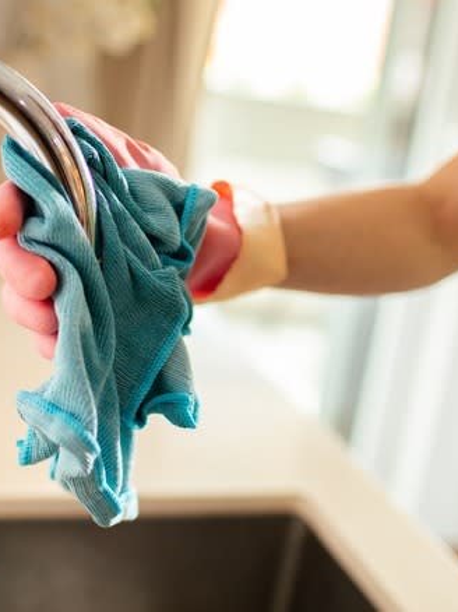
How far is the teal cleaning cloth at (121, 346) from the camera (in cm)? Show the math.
Edges: (78, 120), (99, 526)
Actual size ≈ 19.9 cm
Size in pixels = √((99 − 78)² + (526 − 120)²) = 407 px
Focal length ≈ 970 px
Distance = focal length × actual size ÷ size in pixels = 970 × 19.9 ÷ 407 = 47.4 cm
